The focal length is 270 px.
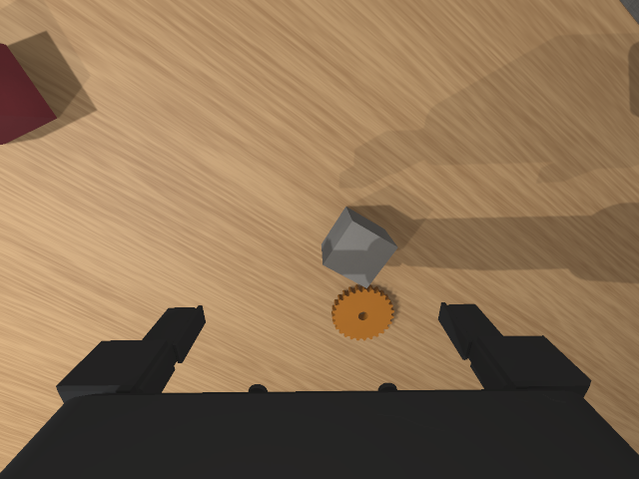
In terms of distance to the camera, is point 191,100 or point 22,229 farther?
point 22,229

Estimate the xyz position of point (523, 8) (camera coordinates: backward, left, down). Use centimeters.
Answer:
(-15.6, -11.6, -13.1)

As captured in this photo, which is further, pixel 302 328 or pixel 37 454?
pixel 302 328

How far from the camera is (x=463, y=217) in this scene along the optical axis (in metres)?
0.20

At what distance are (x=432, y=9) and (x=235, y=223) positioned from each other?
17.8cm

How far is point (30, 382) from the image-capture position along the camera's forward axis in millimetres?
250

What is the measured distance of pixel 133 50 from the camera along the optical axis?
0.16 meters

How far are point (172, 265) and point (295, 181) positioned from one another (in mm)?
116

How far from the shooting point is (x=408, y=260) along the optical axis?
21.3 cm

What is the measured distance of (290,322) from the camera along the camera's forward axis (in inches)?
9.14

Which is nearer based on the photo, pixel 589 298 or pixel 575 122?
pixel 575 122

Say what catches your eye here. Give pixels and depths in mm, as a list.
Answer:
- cube [356, 247]: 171 mm
- gear [366, 303]: 217 mm

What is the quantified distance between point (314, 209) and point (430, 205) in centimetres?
8.4

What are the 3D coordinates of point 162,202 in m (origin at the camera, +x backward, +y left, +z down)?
(-0.192, 0.110, -0.026)

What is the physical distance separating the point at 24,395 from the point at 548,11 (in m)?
0.50

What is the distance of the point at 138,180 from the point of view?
0.19 meters

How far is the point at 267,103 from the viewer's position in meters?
0.17

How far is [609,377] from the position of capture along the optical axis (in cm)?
26.5
